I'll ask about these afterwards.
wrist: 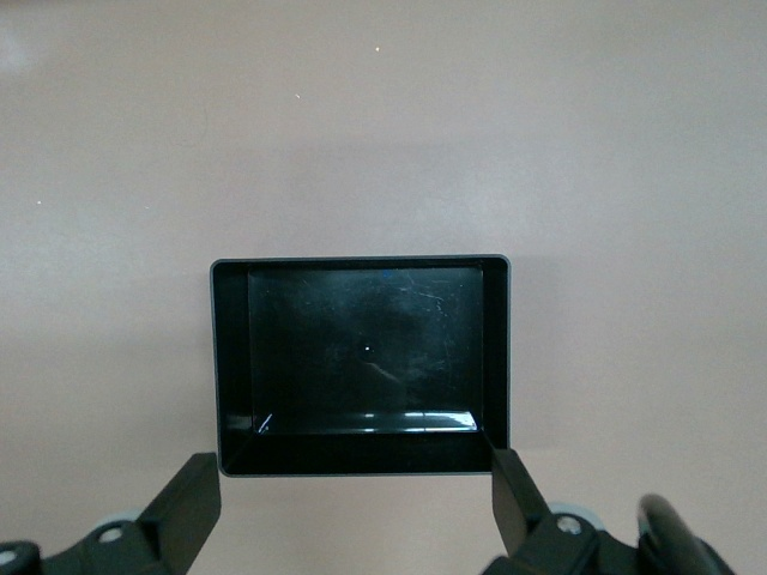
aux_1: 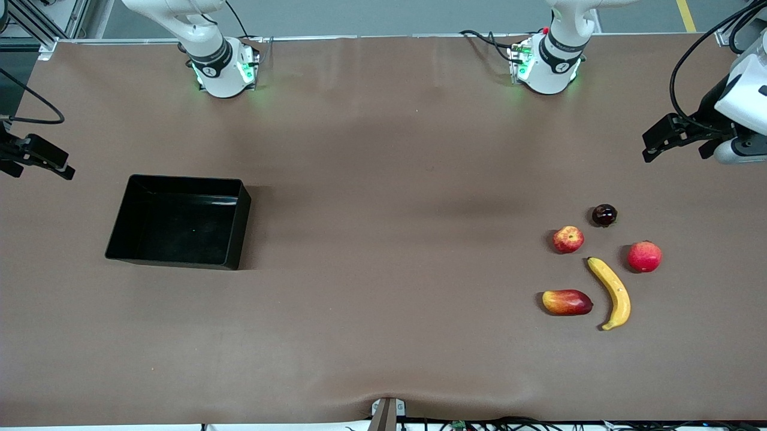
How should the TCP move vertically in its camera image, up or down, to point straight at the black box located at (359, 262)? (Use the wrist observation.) up
